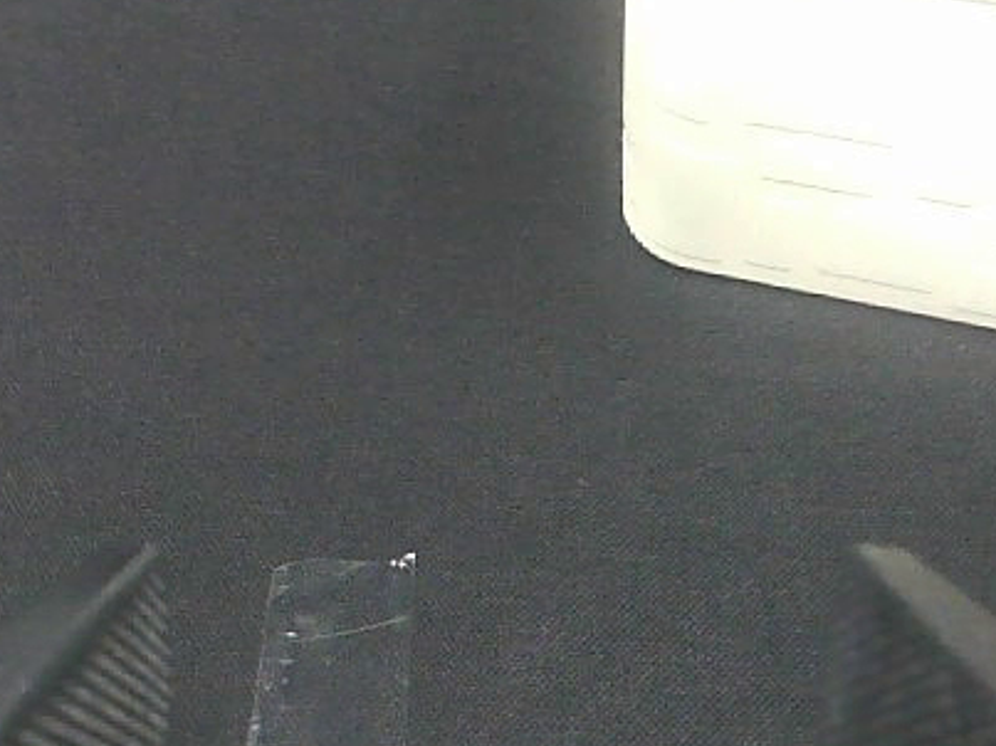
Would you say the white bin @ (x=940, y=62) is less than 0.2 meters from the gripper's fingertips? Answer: no
